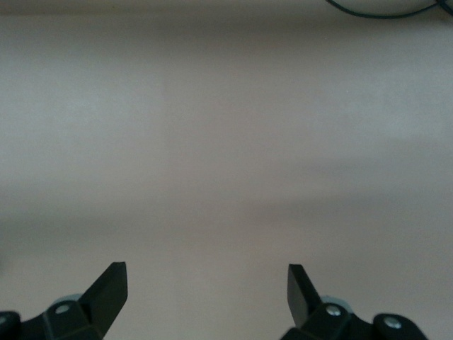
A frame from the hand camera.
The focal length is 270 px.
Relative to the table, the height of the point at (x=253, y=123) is 0 millimeters.
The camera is 533 millimeters above the table.
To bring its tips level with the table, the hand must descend 379 millimeters.
